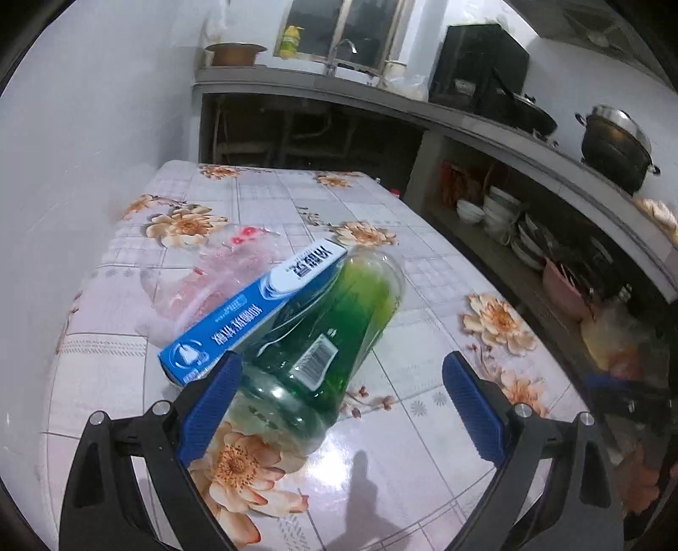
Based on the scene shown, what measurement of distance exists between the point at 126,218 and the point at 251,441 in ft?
1.184

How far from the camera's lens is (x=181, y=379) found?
12.1cm

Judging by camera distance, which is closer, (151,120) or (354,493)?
(354,493)

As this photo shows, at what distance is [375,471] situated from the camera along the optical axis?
144 millimetres

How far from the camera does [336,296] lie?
0.587ft

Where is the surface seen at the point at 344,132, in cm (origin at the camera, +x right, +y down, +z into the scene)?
(2.9, -81.7, 121.7)

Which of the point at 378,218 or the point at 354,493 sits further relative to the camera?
the point at 378,218

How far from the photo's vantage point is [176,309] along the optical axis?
17.9 cm

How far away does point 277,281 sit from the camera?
0.669 ft

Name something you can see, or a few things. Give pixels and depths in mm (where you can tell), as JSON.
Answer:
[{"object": "green bottle", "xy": [321, 339], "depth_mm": 147}, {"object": "blue carton", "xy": [254, 313], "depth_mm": 173}, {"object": "crumpled clear wrapper", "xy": [211, 276]}]

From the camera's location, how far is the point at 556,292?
0.590 meters

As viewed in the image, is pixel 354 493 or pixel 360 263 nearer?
pixel 354 493

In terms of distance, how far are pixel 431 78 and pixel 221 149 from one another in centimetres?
127.5

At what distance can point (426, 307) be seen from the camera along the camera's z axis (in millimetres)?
293

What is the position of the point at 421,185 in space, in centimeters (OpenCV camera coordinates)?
(36.1, -43.8, 104.2)

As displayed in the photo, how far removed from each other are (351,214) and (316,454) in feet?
1.278

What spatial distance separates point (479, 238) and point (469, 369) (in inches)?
35.48

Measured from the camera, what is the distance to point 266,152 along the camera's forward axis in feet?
4.165
